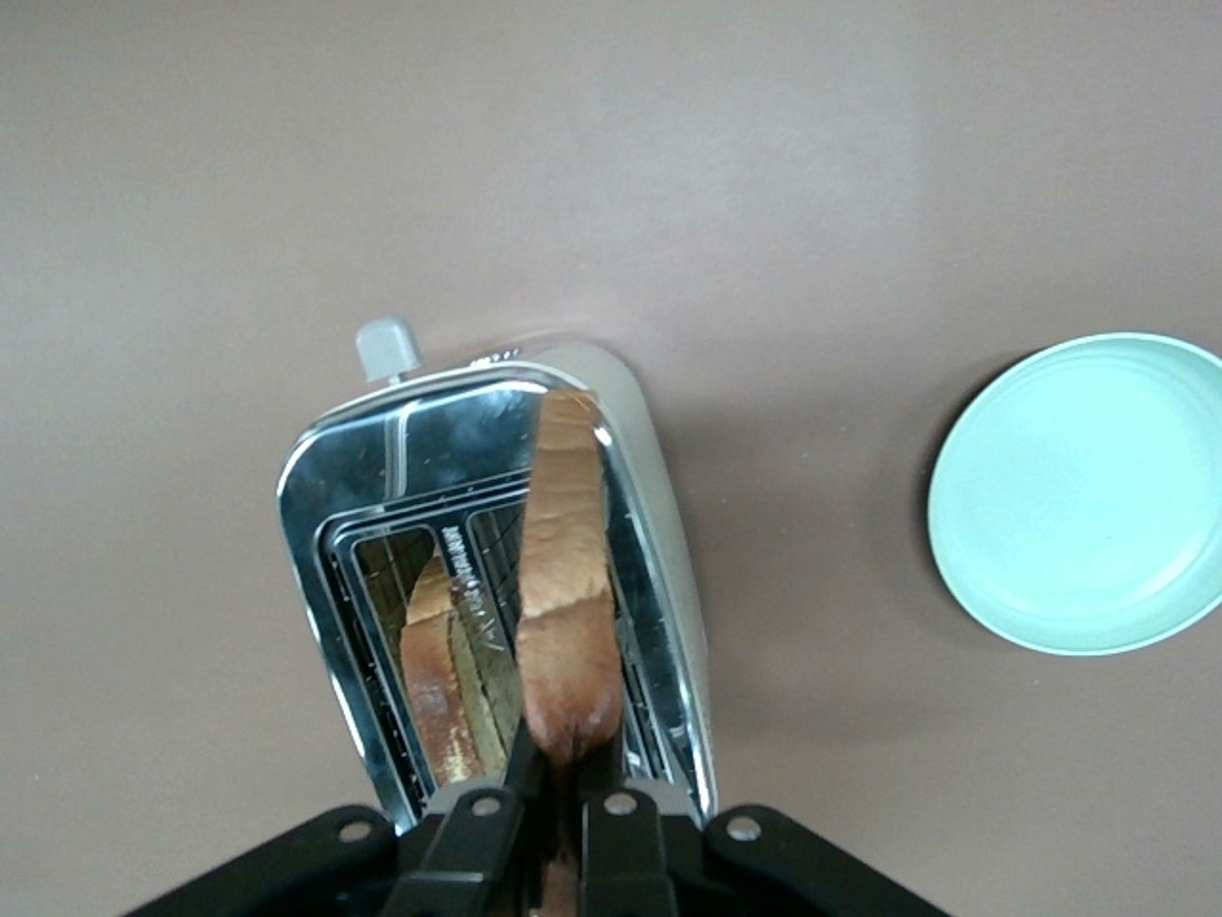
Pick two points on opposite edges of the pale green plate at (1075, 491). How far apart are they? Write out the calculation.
Real size: about 19.5 cm
Edge pixels: (1074, 341), (1074, 654)
Apparent size = 654 - 341 = 313 px
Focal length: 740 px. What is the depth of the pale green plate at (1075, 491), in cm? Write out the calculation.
Distance = focal length * real size / apparent size = 740 * 19.5 / 313 = 46.1 cm
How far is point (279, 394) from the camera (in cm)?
47.8
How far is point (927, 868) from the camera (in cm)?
52.4
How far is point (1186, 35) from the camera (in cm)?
39.7
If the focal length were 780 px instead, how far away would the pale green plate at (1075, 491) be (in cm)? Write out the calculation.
Distance = focal length * real size / apparent size = 780 * 19.5 / 313 = 48.6 cm
